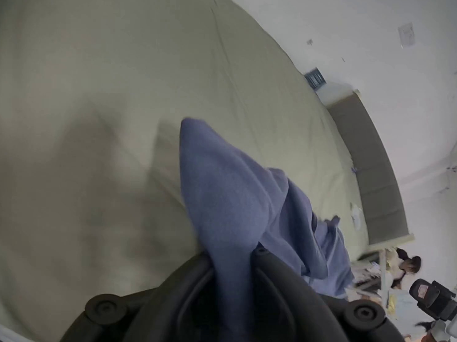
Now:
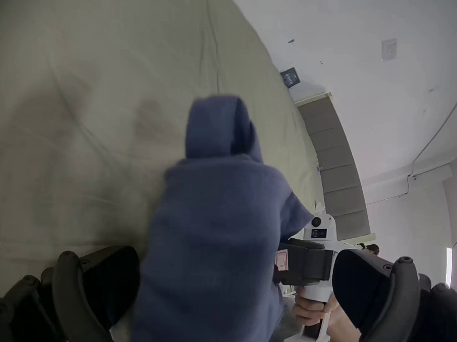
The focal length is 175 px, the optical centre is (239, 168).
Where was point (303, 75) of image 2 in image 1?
[327, 74]
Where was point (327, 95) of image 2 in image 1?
[354, 92]
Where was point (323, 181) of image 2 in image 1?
[358, 182]
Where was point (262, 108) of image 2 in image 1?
[282, 115]
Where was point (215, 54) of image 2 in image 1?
[228, 72]
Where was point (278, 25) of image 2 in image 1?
[294, 29]
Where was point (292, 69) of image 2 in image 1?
[316, 70]
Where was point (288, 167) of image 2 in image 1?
[314, 169]
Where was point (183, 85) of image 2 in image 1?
[198, 106]
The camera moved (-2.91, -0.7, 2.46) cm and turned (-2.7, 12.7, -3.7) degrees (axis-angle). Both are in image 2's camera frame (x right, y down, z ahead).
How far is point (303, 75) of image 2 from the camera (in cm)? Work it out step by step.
Match in image 1: (327, 74)
Lens distortion: too large to triangulate
Depth ≈ 118.8 cm
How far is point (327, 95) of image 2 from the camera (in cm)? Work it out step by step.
Match in image 1: (354, 92)
Lens distortion: too large to triangulate
Depth ≈ 129.8 cm
